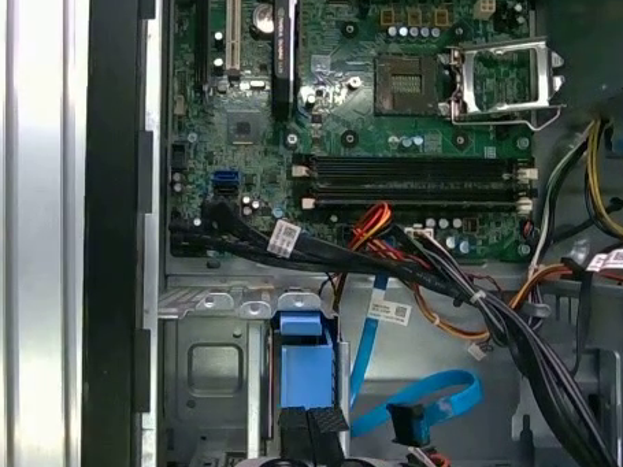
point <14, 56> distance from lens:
0.364 m
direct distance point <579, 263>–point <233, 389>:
0.250 m
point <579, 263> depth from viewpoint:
0.378 m
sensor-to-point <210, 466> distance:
0.348 m
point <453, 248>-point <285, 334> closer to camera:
point <285, 334>
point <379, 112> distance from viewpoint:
0.367 m
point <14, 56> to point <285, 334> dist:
0.294 m
